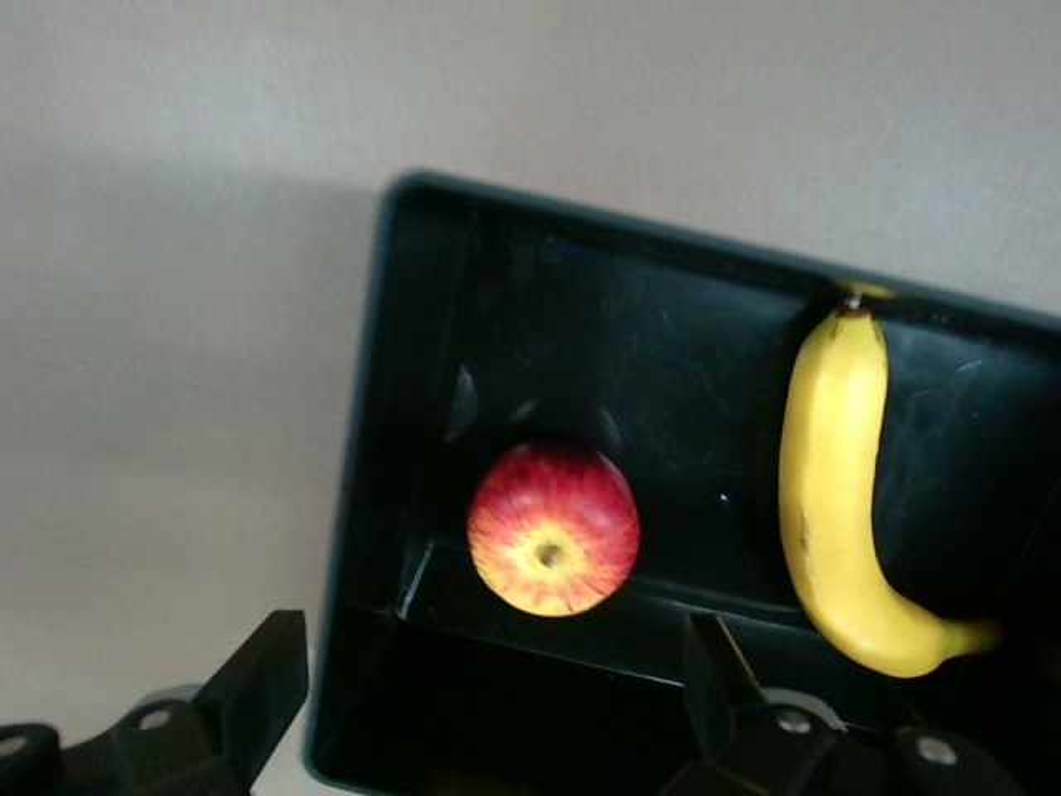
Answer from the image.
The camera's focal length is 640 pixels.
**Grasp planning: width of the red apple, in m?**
0.072 meters.

